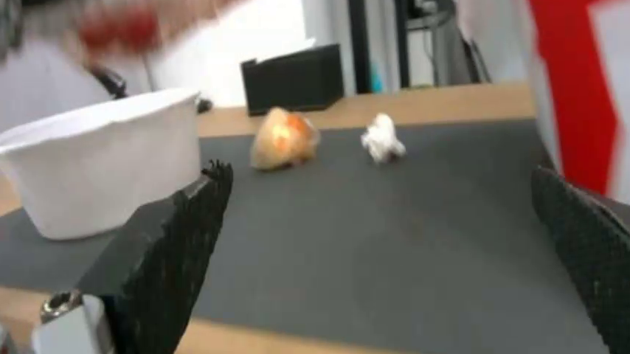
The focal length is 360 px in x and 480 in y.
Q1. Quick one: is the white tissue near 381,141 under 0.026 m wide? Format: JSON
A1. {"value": false}

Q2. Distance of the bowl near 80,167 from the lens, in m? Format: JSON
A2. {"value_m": 0.377}

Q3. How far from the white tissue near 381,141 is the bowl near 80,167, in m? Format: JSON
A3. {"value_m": 0.332}

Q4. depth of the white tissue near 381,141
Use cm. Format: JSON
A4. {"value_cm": 45.2}

